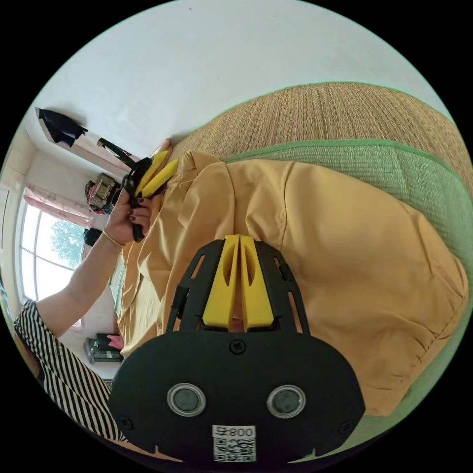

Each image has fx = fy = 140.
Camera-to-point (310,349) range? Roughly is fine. 4 centimetres
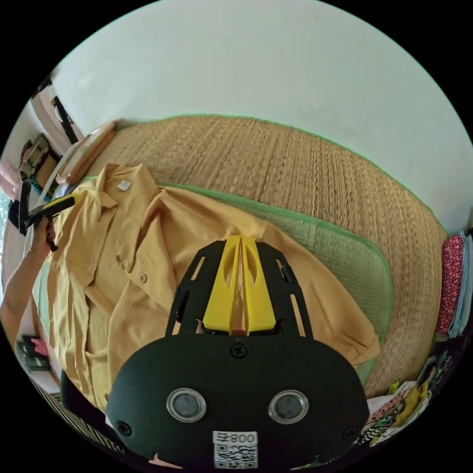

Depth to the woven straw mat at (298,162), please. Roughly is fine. 28 centimetres
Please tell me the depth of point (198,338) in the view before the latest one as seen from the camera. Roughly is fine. 5 centimetres
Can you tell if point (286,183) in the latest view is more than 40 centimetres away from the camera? no
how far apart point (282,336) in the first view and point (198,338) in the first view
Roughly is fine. 3 centimetres
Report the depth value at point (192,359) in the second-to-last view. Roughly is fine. 4 centimetres
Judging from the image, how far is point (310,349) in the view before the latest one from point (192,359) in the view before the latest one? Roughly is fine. 5 centimetres
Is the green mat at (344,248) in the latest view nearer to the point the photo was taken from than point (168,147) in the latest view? yes
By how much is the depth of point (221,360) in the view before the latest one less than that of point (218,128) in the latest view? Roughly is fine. 29 centimetres
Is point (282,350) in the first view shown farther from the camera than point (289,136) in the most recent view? no
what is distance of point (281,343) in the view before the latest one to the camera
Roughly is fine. 4 centimetres
